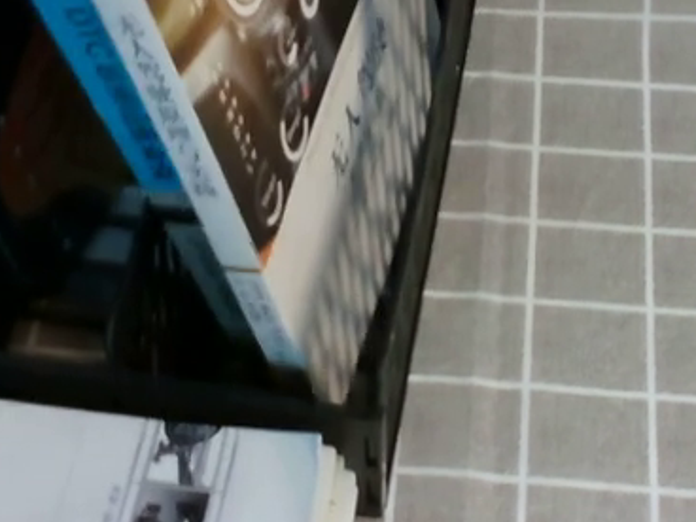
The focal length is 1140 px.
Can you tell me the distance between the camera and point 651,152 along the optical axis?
0.50 metres

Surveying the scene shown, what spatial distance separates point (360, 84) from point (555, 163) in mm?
133

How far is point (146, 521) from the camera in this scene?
0.32m

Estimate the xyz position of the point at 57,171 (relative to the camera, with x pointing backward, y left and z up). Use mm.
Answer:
(-436, 107, 33)

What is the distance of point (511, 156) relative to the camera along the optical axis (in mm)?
503

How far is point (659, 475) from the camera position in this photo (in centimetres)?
42.0

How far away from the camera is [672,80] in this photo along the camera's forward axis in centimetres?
52.3

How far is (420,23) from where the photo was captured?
0.48 metres

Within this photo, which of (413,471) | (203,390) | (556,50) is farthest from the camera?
(556,50)

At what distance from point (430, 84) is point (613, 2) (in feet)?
0.38

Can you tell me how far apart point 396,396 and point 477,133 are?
0.533 ft

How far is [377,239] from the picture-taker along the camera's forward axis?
43.2 cm

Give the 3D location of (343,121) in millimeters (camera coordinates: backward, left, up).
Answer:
(-388, 1, 46)

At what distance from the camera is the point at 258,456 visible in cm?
32.5

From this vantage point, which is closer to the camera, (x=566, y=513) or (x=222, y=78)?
(x=222, y=78)

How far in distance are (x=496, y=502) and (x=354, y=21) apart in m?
0.18

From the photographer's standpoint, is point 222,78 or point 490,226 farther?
point 490,226

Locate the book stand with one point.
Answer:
(430,150)
